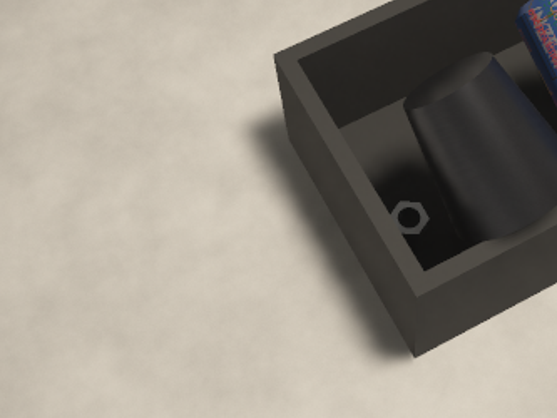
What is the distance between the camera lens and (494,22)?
827mm

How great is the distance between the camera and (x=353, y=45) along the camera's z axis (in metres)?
0.765

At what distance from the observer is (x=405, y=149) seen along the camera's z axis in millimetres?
842

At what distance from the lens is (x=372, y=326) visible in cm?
78.7

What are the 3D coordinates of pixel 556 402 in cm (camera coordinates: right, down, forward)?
(18.9, 13.2, 75.1)

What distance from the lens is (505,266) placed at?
69.9cm

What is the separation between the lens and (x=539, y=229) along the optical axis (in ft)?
2.220

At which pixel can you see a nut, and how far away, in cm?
(410, 211), 81.2 cm

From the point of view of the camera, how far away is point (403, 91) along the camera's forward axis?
85.2cm

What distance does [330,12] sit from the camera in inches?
35.70
